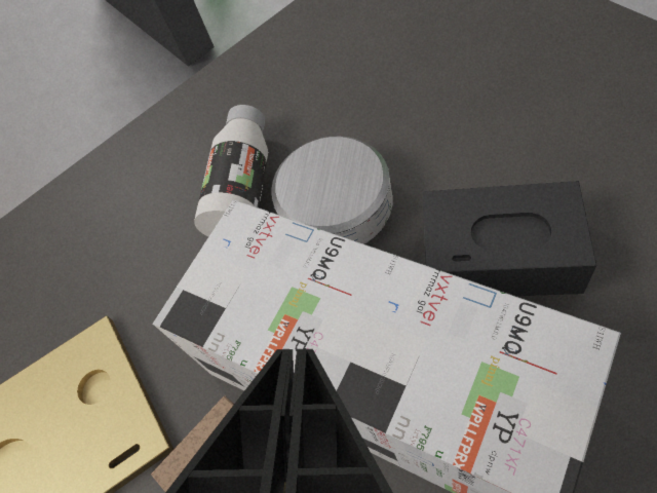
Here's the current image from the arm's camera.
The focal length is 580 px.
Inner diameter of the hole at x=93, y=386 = 2.4 centimetres
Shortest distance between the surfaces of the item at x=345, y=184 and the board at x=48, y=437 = 14.0 centimetres
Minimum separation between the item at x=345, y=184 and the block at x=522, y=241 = 2.5 centimetres
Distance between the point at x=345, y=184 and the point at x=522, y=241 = 12.3 centimetres
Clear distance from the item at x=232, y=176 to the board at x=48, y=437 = 8.9 centimetres
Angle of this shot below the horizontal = 58°
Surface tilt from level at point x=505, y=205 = 0°
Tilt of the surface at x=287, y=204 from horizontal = 1°
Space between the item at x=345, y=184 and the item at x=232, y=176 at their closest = 1.2 centimetres
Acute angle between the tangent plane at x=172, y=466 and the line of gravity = 90°
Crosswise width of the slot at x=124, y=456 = 0.5 centimetres
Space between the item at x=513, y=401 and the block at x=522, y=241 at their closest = 2.0 centimetres
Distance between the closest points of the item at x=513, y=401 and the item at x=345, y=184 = 2.3 centimetres
